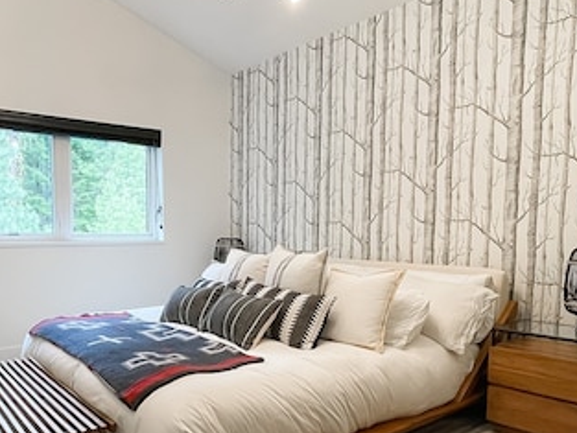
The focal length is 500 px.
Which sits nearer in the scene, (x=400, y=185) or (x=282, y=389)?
(x=282, y=389)

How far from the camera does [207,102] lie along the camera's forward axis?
16.4 ft

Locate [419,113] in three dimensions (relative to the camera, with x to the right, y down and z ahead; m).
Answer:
(0.86, -0.68, 3.72)

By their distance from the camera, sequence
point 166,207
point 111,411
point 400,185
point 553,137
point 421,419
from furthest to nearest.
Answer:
1. point 166,207
2. point 400,185
3. point 553,137
4. point 421,419
5. point 111,411

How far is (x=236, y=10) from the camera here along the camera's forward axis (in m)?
4.14

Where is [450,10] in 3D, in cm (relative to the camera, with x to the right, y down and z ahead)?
(100, -129, 358)

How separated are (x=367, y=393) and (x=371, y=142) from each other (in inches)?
85.7

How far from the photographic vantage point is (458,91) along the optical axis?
11.6 ft

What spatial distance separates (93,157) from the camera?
435 cm

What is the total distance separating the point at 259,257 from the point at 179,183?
164cm

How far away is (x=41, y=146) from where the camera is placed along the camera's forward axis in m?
4.05

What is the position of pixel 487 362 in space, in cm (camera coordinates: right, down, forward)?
(111, 84, 298)

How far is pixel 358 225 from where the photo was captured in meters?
4.05

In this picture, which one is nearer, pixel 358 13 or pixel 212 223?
pixel 358 13

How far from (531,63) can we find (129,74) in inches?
121

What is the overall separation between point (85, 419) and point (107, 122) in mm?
3042

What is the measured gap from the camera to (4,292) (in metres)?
3.71

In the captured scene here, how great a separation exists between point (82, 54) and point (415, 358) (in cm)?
353

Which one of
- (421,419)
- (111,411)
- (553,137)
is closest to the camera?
(111,411)

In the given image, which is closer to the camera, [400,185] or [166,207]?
[400,185]

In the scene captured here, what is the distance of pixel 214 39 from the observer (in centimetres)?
462

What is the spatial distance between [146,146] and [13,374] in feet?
8.87

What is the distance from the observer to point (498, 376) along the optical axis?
2820 mm
